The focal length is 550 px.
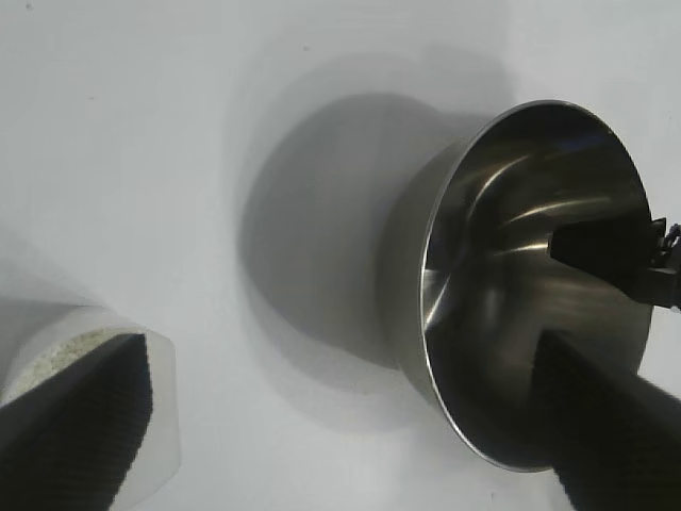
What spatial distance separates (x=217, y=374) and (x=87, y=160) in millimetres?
136

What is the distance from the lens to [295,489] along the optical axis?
0.35m

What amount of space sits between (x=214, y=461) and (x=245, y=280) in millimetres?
105

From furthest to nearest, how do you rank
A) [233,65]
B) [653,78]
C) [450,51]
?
[653,78], [450,51], [233,65]

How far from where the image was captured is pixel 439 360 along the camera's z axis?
1.193ft

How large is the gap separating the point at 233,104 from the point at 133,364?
0.23 m

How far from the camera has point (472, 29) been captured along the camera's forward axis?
423 mm

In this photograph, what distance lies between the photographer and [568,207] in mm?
354

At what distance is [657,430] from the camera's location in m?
0.08

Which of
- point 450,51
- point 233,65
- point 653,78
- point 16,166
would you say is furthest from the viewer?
point 653,78

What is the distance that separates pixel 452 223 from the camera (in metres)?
0.37

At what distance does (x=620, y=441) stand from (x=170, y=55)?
0.947ft

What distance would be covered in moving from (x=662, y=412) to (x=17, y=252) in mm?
274

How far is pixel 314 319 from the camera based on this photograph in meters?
0.35

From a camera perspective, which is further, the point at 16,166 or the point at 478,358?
the point at 478,358

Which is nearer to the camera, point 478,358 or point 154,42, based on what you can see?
point 154,42

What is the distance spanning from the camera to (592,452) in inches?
3.93

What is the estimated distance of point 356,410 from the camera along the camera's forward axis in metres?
0.37

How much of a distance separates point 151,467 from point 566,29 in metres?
0.46

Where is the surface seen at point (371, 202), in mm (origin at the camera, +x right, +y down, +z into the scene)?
(17, -26, 373)

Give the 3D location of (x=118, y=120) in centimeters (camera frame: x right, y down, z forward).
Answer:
(-11.9, -6.3, 28.9)

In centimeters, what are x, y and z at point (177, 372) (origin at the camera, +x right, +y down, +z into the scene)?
(-9.5, 7.3, 30.7)

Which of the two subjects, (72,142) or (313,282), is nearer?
(72,142)
